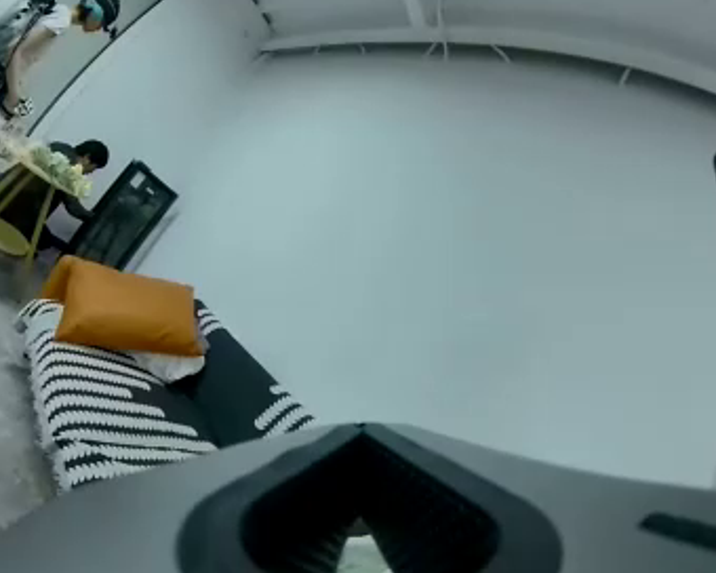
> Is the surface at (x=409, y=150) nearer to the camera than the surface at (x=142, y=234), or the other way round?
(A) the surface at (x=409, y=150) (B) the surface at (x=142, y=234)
(A) the surface at (x=409, y=150)
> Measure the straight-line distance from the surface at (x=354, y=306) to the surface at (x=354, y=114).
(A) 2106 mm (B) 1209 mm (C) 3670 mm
(B) 1209 mm
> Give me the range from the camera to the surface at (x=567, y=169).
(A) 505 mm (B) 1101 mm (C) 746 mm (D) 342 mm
(B) 1101 mm
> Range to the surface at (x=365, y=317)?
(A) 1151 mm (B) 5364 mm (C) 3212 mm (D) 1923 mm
(A) 1151 mm
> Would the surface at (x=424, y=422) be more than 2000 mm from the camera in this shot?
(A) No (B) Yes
(A) No
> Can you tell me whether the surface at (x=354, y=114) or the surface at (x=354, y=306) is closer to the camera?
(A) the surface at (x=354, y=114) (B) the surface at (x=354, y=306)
(B) the surface at (x=354, y=306)
